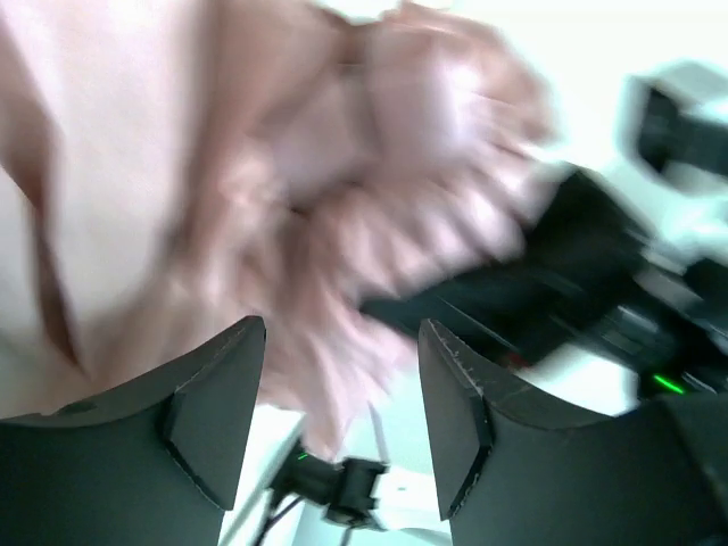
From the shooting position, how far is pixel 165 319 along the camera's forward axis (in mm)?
169

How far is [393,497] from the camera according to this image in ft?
1.782

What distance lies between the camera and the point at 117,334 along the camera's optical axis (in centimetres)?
15.5

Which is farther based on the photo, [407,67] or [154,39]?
[407,67]

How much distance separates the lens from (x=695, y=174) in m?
0.213

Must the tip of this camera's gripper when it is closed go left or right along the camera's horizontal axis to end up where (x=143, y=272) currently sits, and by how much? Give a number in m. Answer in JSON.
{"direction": "left", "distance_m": 0.069}

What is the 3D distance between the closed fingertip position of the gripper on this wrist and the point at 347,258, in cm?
4.9

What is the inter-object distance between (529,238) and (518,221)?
12 mm

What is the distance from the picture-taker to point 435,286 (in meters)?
0.212

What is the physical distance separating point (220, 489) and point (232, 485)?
0.013m

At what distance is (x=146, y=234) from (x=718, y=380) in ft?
0.992

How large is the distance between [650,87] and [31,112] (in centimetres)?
24.9

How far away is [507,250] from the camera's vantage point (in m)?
0.208

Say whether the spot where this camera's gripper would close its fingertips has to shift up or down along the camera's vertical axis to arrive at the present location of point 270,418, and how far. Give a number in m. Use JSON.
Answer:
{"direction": "down", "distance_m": 0.122}

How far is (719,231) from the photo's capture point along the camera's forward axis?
0.230 metres

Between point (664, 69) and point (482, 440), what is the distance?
220 mm

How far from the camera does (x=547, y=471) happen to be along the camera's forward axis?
0.169ft

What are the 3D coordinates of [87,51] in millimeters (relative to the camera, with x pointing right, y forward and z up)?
(-67, 111, 57)

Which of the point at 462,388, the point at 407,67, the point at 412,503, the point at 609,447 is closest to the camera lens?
the point at 609,447

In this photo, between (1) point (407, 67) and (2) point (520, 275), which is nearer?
(1) point (407, 67)

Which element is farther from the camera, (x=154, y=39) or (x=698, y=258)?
(x=698, y=258)

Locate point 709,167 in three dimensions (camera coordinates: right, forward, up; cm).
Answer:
(16.7, 20.8, 5.2)

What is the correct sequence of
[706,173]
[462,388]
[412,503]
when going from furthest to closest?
1. [412,503]
2. [706,173]
3. [462,388]

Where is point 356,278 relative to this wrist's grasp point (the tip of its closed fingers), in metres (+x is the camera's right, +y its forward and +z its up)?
(0.006, 0.046, 0.016)

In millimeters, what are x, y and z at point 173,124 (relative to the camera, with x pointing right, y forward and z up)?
(-60, 146, 50)

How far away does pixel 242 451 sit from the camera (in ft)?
0.405
